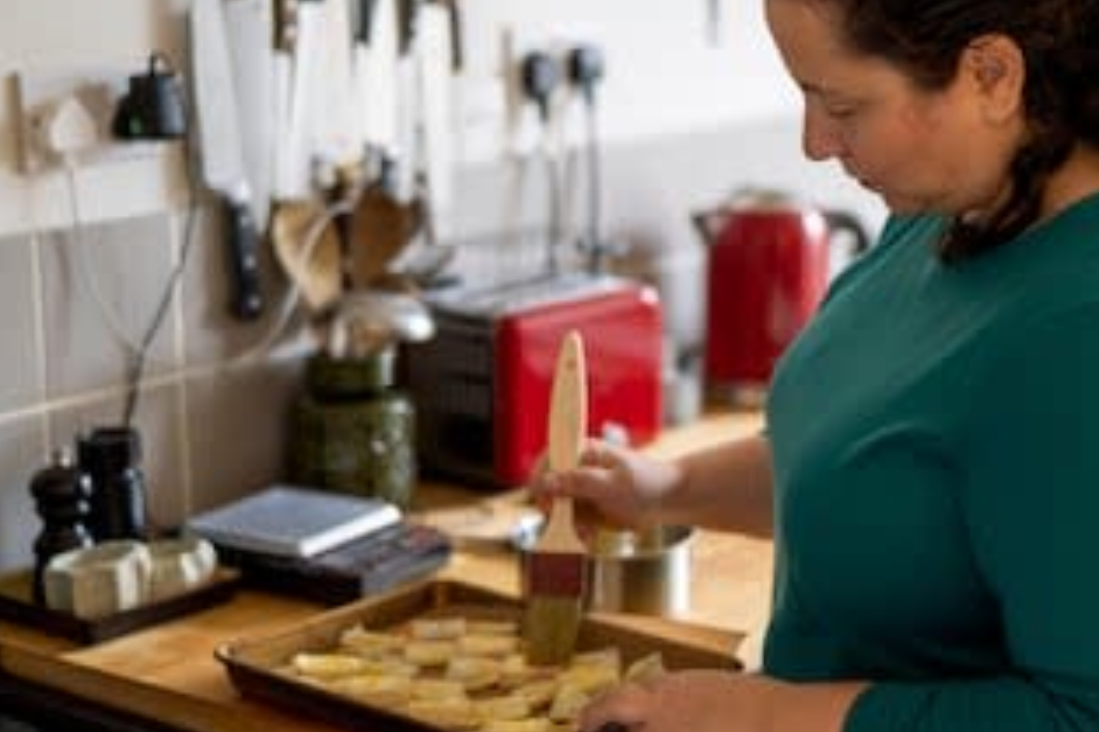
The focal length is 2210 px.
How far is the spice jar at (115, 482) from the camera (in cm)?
179.5
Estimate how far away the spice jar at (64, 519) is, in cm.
174.5
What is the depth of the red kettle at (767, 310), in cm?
241.6
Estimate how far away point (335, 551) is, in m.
1.828
